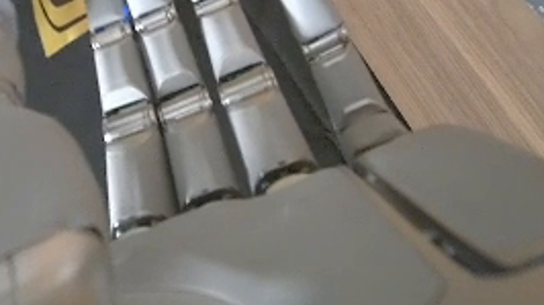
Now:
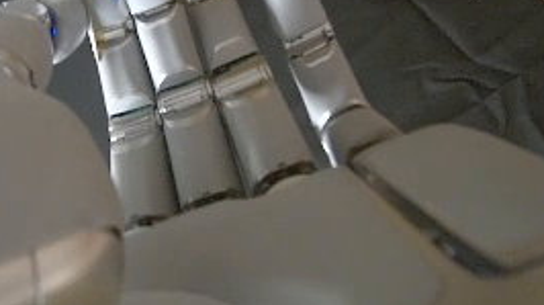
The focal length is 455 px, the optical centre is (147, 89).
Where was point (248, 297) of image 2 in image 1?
moved
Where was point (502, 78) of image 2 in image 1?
hidden
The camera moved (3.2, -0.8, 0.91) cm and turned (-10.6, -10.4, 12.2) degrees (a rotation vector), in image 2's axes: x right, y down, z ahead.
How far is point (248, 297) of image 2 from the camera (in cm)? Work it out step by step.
In image 1: it moved, so can't triangulate
Depth ≈ 5.7 cm
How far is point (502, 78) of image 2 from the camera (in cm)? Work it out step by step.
In image 1: hidden, so can't triangulate
Depth ≈ 41.4 cm
